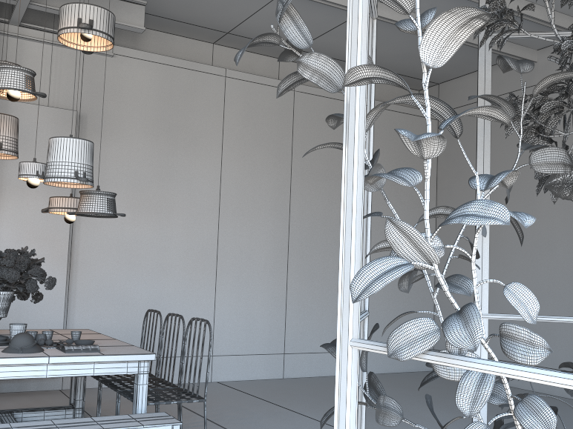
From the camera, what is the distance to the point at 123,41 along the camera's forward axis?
8.13 metres

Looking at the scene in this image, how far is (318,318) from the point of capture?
343 inches

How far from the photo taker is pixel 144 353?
4.00 m

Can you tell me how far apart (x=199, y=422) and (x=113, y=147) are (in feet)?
11.1

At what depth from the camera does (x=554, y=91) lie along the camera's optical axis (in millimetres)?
2386

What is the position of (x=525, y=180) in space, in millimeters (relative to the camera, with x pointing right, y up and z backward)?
(3081, 439, -8420)

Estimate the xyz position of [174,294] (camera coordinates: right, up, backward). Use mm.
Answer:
(-1321, -943, -7750)

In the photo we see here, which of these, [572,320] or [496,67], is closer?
[572,320]

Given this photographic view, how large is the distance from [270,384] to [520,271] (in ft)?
11.4

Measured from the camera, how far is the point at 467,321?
44.5 inches

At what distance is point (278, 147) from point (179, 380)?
4.41 m

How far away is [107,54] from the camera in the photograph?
7.49 m

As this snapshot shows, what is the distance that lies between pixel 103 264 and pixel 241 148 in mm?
2232

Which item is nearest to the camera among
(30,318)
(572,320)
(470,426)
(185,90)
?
(470,426)

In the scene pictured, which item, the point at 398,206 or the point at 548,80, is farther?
the point at 398,206

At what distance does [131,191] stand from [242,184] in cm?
141

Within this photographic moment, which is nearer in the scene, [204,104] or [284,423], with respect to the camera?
[284,423]

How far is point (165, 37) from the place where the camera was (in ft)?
27.5

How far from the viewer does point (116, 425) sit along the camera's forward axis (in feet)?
11.3

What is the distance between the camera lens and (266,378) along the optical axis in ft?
27.1

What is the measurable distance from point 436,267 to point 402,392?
682 cm

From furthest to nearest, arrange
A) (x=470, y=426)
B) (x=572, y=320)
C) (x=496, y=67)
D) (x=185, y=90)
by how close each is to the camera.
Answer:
(x=496, y=67)
(x=185, y=90)
(x=572, y=320)
(x=470, y=426)

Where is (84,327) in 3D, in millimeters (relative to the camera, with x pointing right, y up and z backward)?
(-2204, -1236, -7227)
